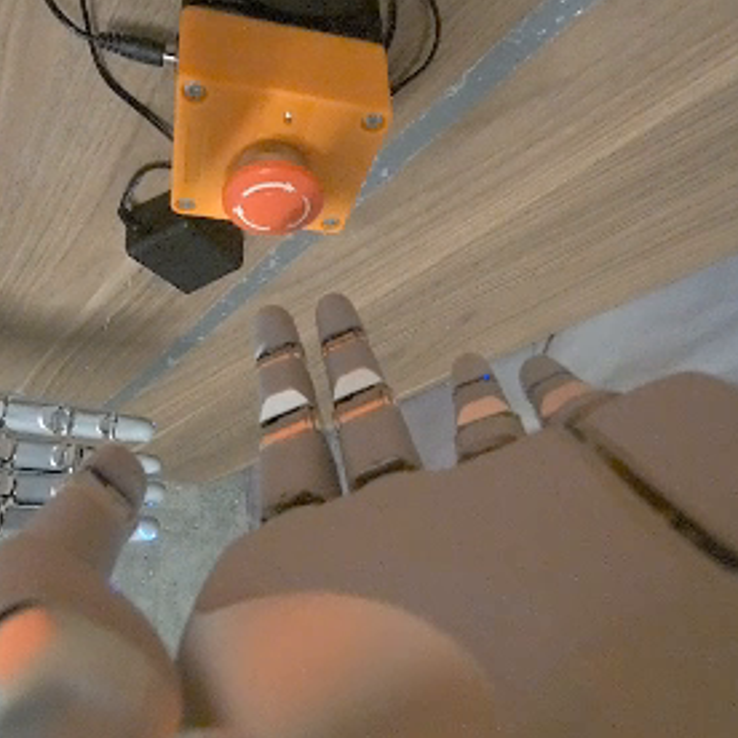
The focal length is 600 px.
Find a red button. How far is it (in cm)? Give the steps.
Pixel: (274, 193)
Edges: (225, 196), (322, 196)
Size in pixels = 322 - 225 = 97 px
Actual size ≈ 3.7 cm
Depth = focal length · actual size / size in pixels = 600 · 3.7 / 97 = 22.9 cm
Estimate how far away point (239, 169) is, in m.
0.227
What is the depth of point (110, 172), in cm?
33.2
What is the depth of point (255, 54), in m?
0.213
